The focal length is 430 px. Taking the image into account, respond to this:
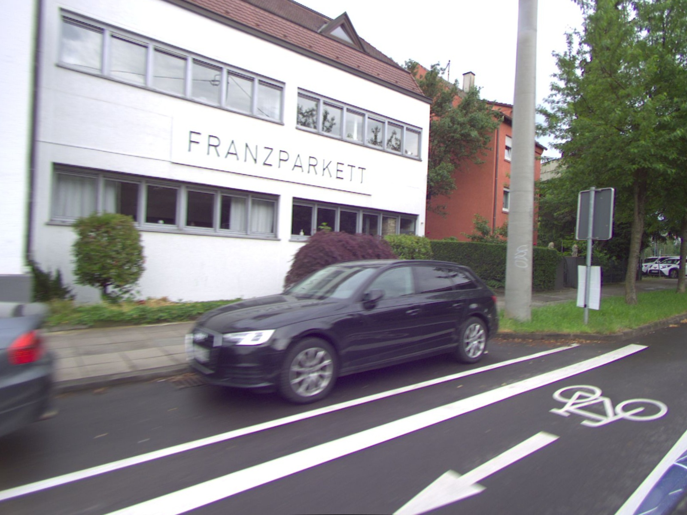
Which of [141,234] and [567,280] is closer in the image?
[141,234]

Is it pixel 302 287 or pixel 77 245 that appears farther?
pixel 77 245

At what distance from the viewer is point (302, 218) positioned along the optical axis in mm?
21657

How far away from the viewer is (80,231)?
11328 mm

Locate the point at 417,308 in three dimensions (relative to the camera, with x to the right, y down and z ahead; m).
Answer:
(0.89, 0.60, 5.17)

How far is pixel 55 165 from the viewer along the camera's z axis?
36.4ft

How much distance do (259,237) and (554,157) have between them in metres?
9.60

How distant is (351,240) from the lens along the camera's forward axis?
11597 mm

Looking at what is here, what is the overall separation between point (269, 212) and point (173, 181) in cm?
357

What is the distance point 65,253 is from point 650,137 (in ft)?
48.6

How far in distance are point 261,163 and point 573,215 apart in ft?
56.5

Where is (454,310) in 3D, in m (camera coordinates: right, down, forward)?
(1.46, 0.66, 5.58)

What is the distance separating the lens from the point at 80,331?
691 centimetres

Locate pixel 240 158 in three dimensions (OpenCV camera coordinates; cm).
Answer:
(-340, -316, 1403)

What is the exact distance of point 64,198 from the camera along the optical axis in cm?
1159

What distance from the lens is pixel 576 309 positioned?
9.55 meters

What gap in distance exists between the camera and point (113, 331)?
704 cm

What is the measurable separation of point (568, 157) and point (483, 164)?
34.5 ft

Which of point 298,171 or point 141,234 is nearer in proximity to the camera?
point 141,234

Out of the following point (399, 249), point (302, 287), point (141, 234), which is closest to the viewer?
point (302, 287)

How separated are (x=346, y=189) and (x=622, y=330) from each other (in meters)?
10.8

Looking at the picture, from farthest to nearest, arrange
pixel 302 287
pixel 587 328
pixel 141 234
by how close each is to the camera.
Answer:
pixel 141 234 → pixel 587 328 → pixel 302 287

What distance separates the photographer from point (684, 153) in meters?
10.5
